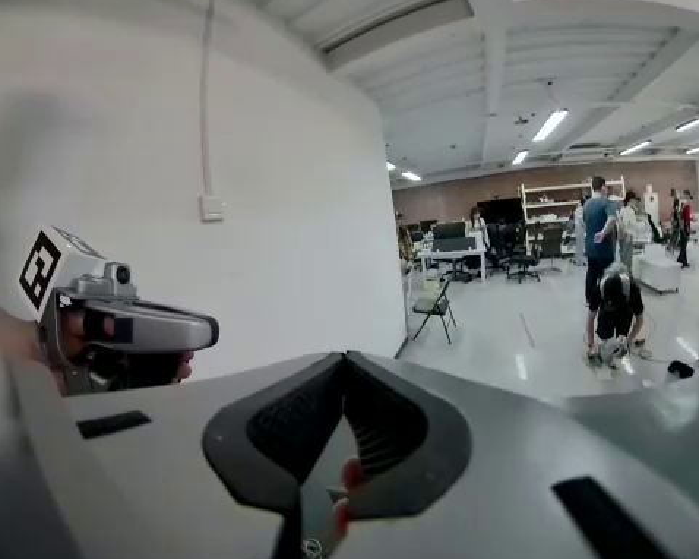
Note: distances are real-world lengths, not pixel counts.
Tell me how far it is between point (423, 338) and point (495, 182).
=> 4.30 m.
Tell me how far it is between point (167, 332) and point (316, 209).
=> 1.19 m.
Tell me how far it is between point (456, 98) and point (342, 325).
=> 2.86 m.
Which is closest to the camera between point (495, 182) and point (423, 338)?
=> Point (423, 338).
